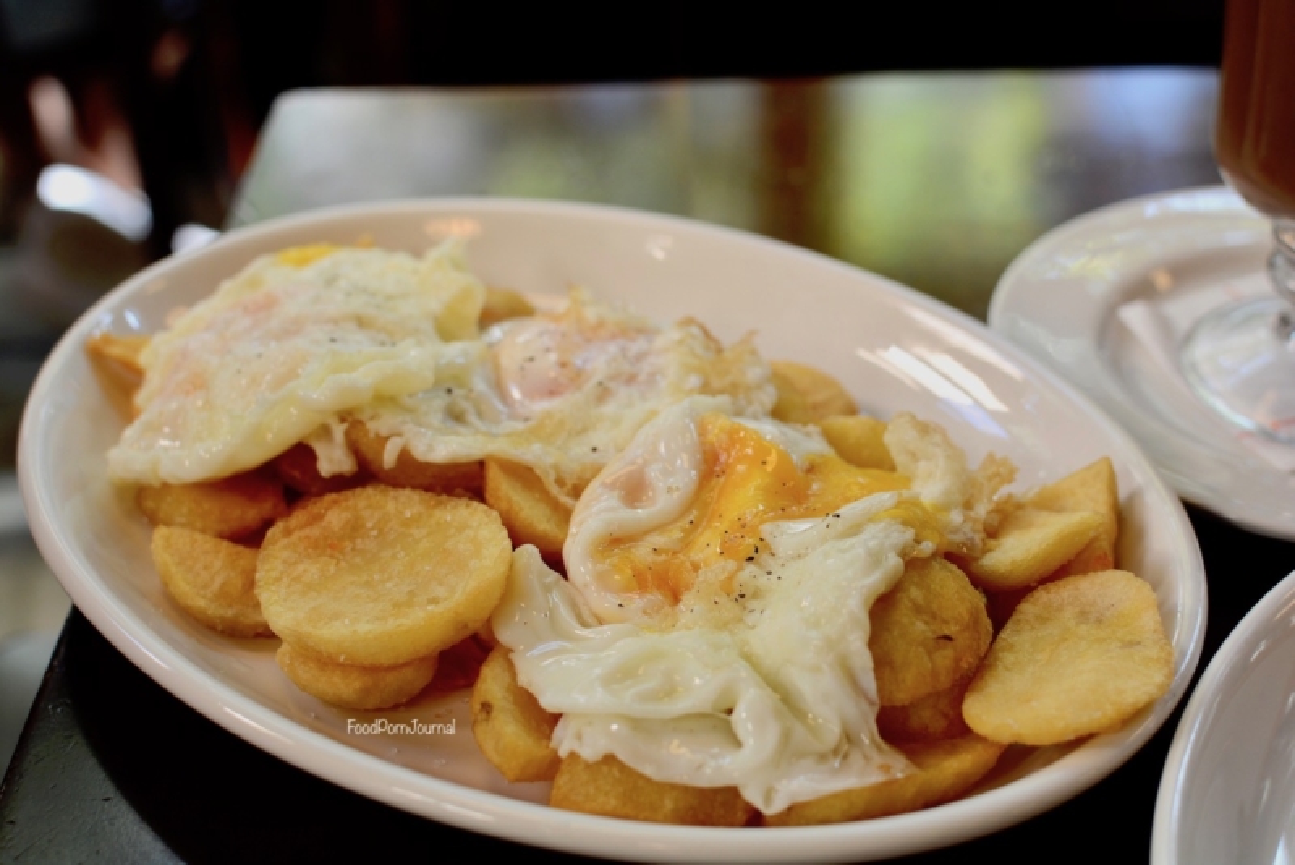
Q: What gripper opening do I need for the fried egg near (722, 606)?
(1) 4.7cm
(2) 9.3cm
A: 2
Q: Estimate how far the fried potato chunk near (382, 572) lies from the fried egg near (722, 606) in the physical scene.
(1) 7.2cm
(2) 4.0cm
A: 1
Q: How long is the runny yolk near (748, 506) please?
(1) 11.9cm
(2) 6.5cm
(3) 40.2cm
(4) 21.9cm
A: 2
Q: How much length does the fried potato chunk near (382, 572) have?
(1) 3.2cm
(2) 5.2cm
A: 2
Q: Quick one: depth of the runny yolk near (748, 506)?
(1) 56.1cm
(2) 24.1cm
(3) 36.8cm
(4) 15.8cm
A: 3
